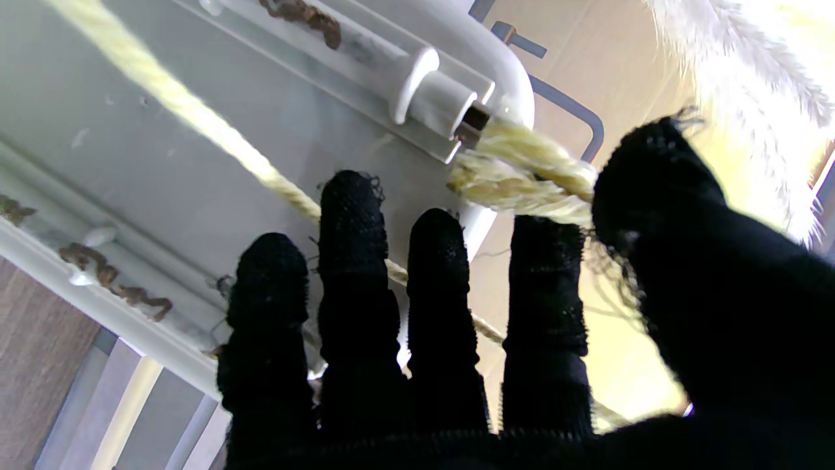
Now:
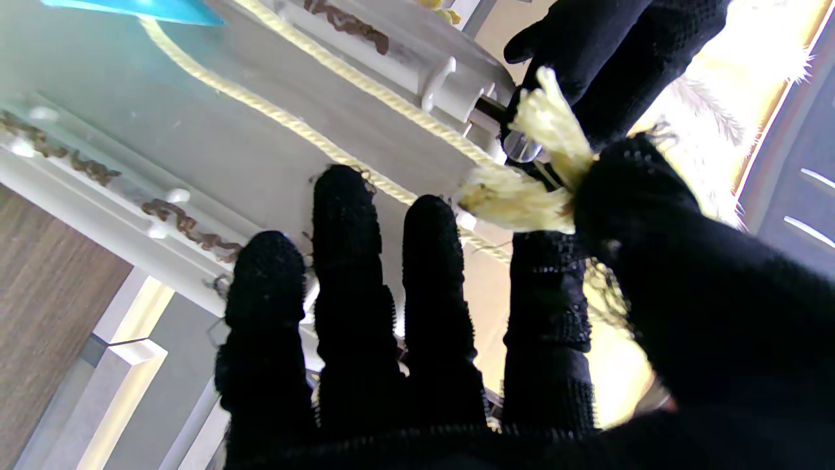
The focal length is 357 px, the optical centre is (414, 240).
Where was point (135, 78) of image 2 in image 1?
[50, 88]
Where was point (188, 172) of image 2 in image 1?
[115, 206]
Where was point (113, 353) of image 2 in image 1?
[124, 344]
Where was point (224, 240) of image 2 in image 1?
[151, 295]
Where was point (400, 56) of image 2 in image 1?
[358, 51]
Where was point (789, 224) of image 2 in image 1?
out of view
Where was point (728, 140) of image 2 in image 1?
[812, 119]
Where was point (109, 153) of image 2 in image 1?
[26, 183]
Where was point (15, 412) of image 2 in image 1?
[35, 400]
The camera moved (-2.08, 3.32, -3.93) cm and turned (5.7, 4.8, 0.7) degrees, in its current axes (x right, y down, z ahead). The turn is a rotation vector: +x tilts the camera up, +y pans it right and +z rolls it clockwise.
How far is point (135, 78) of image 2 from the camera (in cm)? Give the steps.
In image 1: (50, 88)
Lens distortion: too large to triangulate
Estimated depth ~ 16.8 cm
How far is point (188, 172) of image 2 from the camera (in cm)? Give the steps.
In image 1: (115, 206)
Lens distortion: small
Without the rotation = (115, 206) rotated by (-5.7, -4.8, -0.7) degrees = (61, 244)
Parallax in x = 61 - 188 = -127 px
Pixels from centre = 61 - 414 = -353 px
Depth = (focal length * move right - pixels from centre * move ahead) / parallax = (357 * (-2.08) - (-353) * (-3.93)) / (-127) = (-742.56 - 1387.29) / (-127) = -2129.85 / (-127) = 16.8 cm
